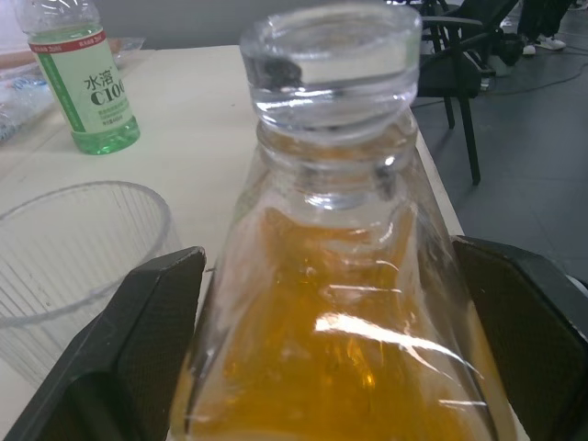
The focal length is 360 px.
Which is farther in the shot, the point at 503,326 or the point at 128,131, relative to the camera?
the point at 128,131

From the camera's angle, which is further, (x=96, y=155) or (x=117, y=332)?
(x=96, y=155)

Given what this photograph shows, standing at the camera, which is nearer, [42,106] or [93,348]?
[93,348]

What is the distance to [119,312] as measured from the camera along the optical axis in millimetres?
63

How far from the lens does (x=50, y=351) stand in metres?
0.109

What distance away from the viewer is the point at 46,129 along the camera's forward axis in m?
0.402

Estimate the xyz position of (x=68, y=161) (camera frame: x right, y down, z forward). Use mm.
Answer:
(-218, -57, 347)

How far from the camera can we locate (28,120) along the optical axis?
1.267 feet

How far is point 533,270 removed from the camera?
0.224ft

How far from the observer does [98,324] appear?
61 mm

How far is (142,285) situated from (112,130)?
13.01 inches

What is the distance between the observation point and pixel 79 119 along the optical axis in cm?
33.3

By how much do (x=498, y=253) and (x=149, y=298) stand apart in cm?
7.0

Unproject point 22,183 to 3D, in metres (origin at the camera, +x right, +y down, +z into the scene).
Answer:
(-0.243, -0.033, 0.320)

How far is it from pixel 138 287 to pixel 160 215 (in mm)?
72

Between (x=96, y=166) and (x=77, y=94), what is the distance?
6.5cm

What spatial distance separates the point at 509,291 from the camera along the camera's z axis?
7.1 cm

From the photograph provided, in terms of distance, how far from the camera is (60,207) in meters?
0.146

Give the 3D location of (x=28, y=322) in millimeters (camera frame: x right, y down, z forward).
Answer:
(-73, 28, 99)

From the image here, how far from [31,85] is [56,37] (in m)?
0.151
